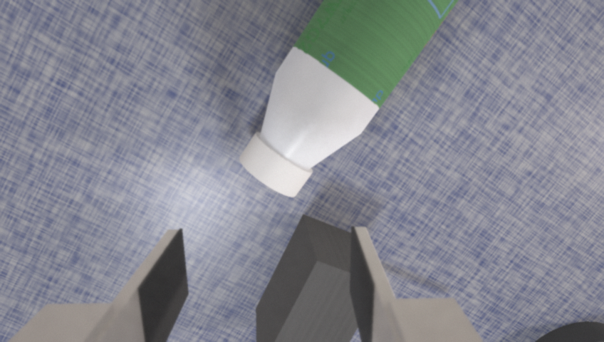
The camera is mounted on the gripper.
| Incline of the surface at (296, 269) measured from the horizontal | 90° |
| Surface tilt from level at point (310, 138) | 20° |
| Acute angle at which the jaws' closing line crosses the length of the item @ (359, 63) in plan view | 54° |
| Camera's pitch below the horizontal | 71° |
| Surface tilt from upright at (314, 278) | 90° |
